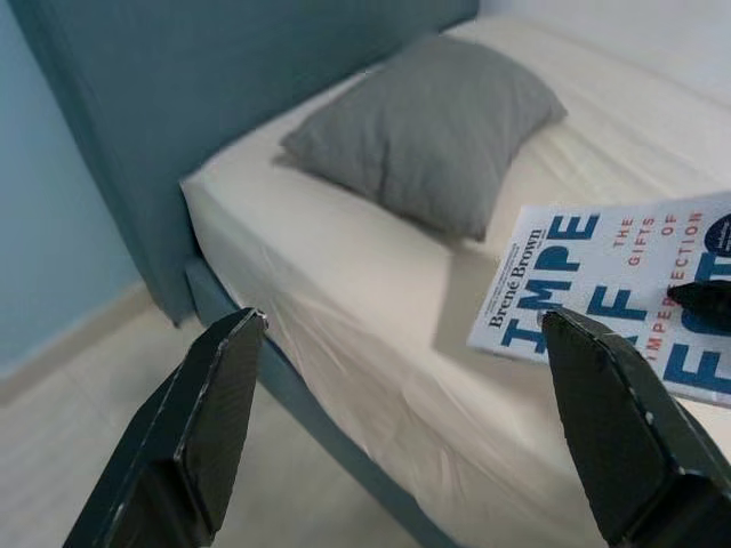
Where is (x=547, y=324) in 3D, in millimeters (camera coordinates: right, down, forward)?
(42, 11, 112)

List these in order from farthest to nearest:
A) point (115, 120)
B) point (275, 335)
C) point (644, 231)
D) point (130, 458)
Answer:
point (275, 335) > point (115, 120) > point (644, 231) > point (130, 458)

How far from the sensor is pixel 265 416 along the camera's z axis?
839 millimetres

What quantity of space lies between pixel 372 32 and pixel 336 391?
59.4 cm

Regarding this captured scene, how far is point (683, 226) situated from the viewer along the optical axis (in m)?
0.358

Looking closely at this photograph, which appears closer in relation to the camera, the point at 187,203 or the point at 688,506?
the point at 688,506

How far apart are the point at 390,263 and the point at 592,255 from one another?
0.675 ft

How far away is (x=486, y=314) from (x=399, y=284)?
0.328 ft

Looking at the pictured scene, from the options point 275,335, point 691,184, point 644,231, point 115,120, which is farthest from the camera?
point 691,184

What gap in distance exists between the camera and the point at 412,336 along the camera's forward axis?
0.467 metres

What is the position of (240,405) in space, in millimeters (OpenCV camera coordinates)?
(-25, 25, 92)

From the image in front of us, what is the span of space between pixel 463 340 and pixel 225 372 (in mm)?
398

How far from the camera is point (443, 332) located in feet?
1.530

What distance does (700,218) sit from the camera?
0.353 metres

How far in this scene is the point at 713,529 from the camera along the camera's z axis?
66mm

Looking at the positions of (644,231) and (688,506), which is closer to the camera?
(688,506)

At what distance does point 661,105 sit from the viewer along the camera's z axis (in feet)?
2.863

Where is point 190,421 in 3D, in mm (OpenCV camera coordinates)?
(-27, 22, 71)

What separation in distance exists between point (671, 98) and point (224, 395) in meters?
1.063

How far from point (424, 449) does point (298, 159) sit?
1.260ft

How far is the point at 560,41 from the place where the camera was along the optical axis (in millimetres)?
946

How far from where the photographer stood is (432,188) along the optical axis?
0.516 meters

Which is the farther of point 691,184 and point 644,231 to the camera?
point 691,184
